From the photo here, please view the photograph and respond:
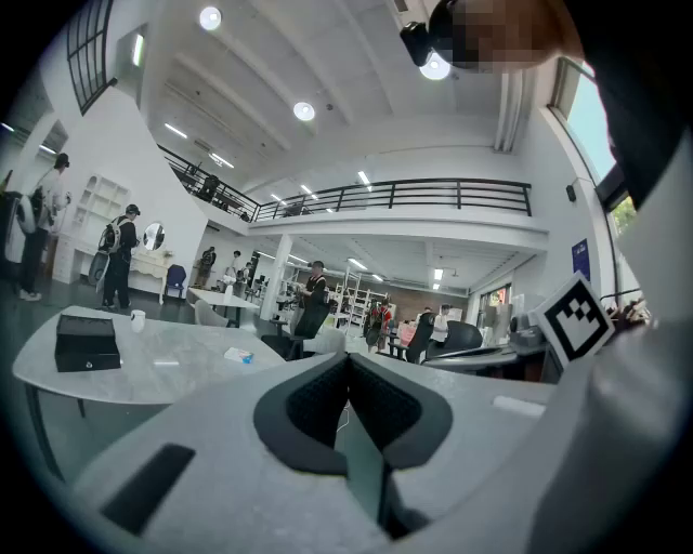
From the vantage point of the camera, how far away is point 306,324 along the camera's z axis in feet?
6.405

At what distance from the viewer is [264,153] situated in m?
5.532

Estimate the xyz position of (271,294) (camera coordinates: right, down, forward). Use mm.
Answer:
(-2028, 610, 3994)

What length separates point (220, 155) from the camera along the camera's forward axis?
17.652 feet

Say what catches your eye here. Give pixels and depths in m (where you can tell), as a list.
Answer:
- bandages (238, 356): 0.690 m
- black box (88, 340)

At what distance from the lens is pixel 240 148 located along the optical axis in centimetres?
520.9

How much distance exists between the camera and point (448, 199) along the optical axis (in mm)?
2754

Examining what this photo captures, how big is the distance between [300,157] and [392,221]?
4.887 metres

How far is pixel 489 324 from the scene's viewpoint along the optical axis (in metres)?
2.610

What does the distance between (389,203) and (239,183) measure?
8243mm

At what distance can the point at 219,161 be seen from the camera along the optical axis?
18.066 feet

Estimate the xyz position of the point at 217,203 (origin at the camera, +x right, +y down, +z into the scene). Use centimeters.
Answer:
(-457.1, -234.6, 451.2)

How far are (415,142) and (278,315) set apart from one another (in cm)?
591.5

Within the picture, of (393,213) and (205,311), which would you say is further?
(393,213)

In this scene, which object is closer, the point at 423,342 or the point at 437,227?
the point at 423,342

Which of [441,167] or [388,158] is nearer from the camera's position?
[441,167]

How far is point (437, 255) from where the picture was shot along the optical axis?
12.712 feet

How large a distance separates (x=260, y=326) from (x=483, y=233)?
16.234 ft
